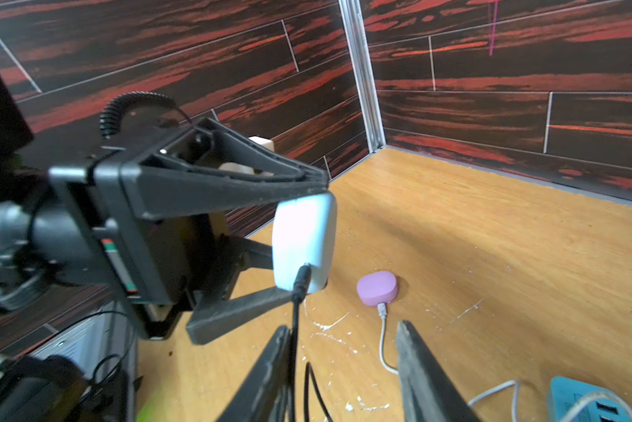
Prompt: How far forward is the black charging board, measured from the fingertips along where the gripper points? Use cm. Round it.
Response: Black charging board not visible.

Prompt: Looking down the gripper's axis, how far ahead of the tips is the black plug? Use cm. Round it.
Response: 2 centimetres.

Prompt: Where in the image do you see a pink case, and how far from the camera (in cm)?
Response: (377, 287), 37 centimetres

